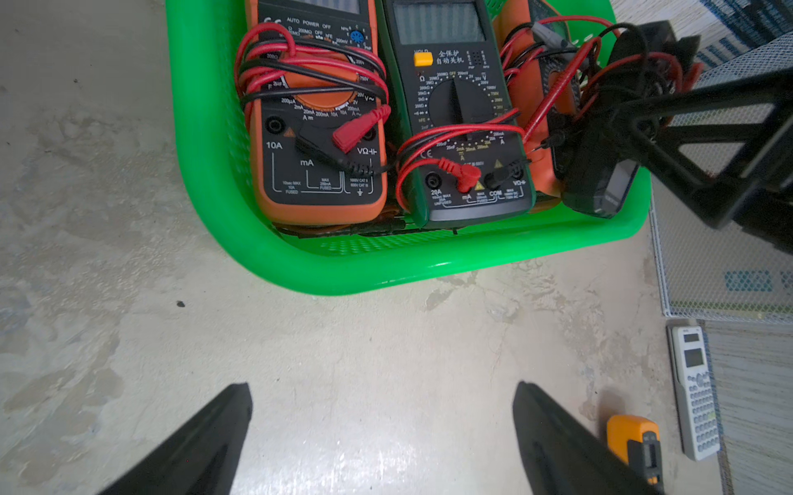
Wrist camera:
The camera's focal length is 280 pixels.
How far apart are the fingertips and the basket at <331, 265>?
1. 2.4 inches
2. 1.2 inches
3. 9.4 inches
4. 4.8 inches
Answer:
1
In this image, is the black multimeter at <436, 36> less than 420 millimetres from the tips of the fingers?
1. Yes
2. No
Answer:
1
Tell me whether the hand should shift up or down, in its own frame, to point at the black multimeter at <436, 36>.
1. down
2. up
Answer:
2
